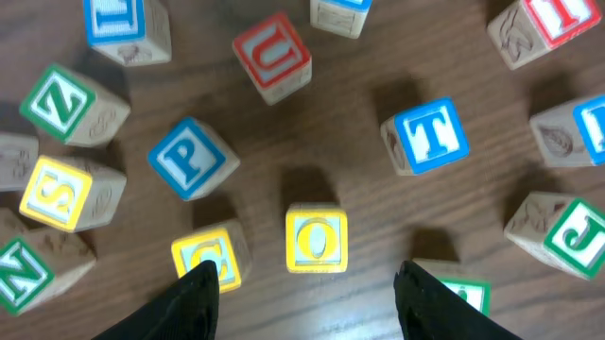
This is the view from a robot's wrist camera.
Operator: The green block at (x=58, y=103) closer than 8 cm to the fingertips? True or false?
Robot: false
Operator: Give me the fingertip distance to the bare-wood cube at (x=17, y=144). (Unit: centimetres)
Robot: Around 18.1 cm, I'd say.
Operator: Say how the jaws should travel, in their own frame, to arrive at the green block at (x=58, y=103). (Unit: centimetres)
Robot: The TCP reaches the green block at (x=58, y=103) after a tool-frame translation of 12.3 cm left, 3.5 cm up and 8.1 cm forward.
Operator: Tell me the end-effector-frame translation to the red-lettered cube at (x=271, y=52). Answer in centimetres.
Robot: It's 1.6 cm left, 5.8 cm up and 9.1 cm forward.
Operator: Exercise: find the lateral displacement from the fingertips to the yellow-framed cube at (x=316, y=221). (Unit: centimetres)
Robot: Approximately 0.6 cm right.
